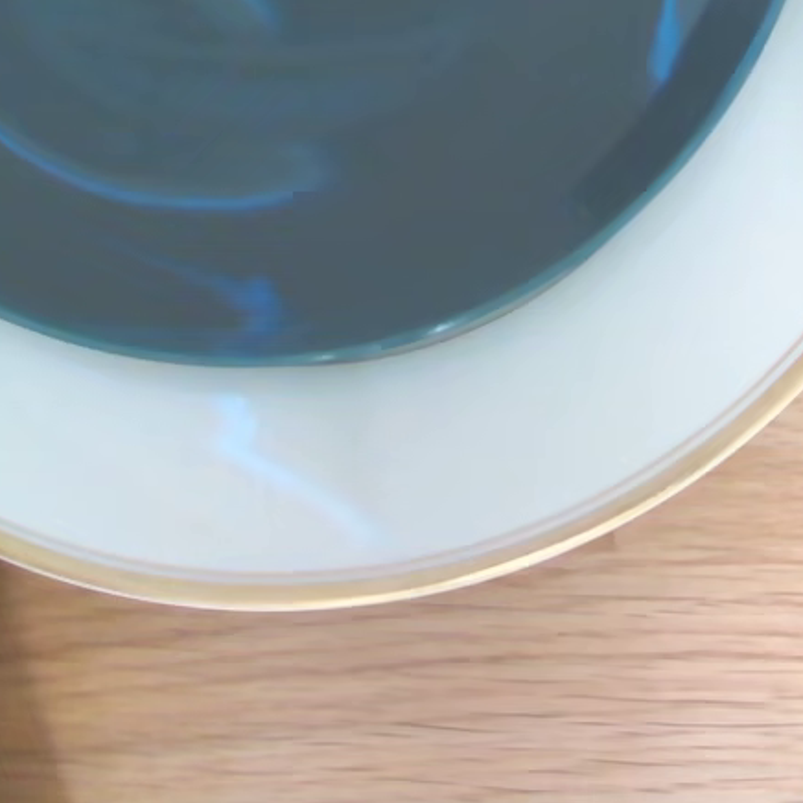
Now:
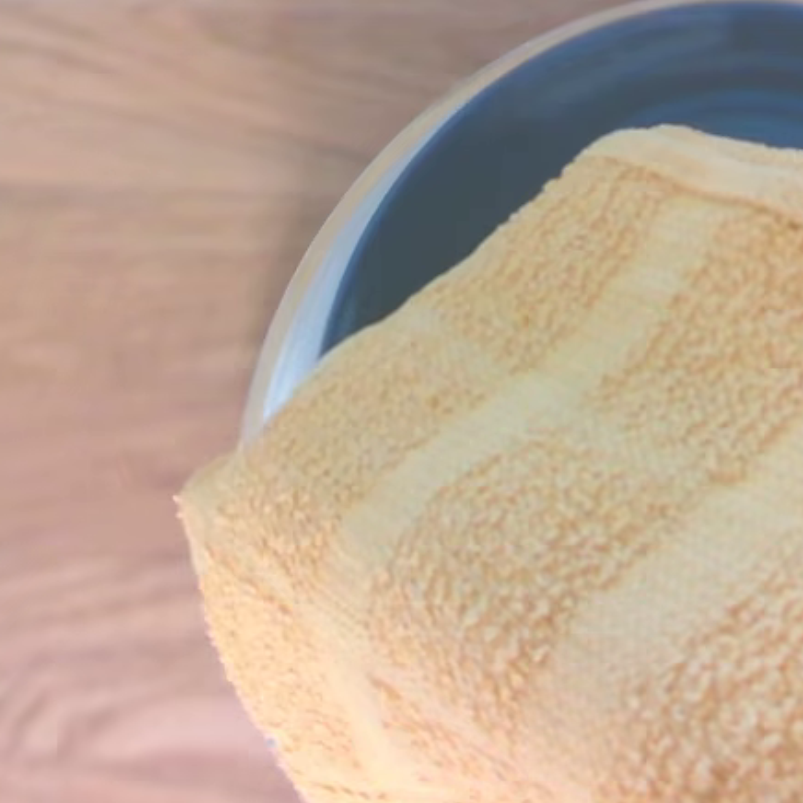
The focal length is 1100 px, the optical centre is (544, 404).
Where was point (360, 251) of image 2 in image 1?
out of view
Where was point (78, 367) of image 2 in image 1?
out of view
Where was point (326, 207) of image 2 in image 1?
out of view
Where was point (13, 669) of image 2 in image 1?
out of view
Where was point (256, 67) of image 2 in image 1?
out of view
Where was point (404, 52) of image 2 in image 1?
out of view
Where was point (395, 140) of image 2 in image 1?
out of view
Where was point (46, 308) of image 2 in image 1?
out of view
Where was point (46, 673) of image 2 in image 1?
out of view
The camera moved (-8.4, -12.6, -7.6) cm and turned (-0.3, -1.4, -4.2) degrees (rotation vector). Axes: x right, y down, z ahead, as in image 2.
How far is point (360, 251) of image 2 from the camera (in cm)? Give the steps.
In image 1: out of view, so can't triangulate
Depth ≈ 28.7 cm
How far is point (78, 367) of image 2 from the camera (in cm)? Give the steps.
In image 1: out of view, so can't triangulate
Depth ≈ 30.3 cm
